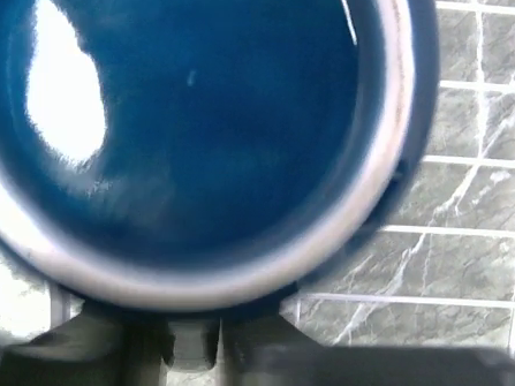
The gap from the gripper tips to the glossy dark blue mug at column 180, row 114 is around 7.0 cm.
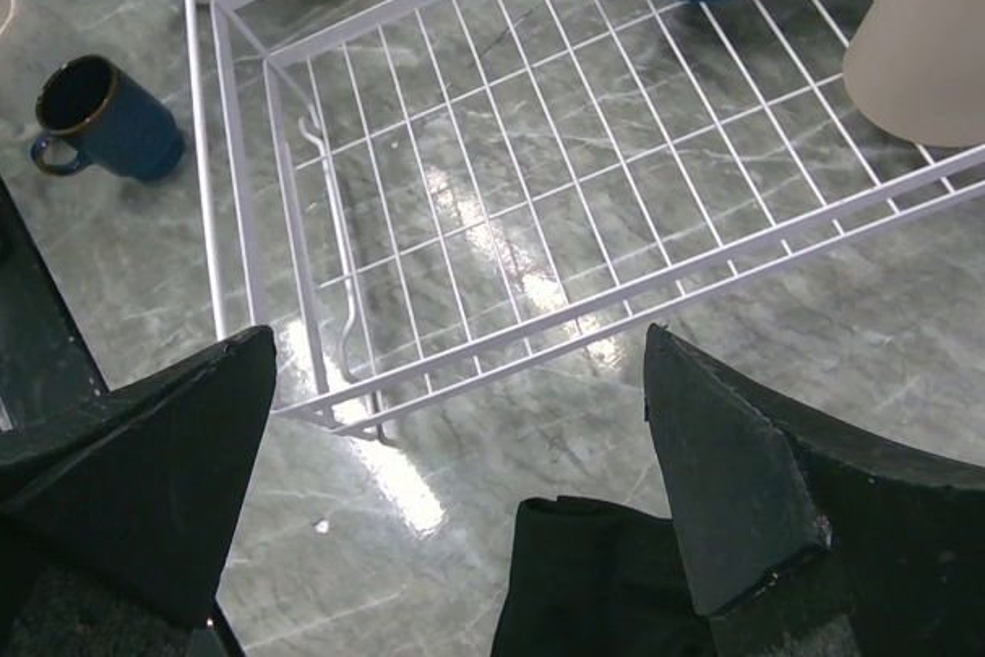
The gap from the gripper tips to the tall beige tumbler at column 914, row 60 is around 25.3 cm.
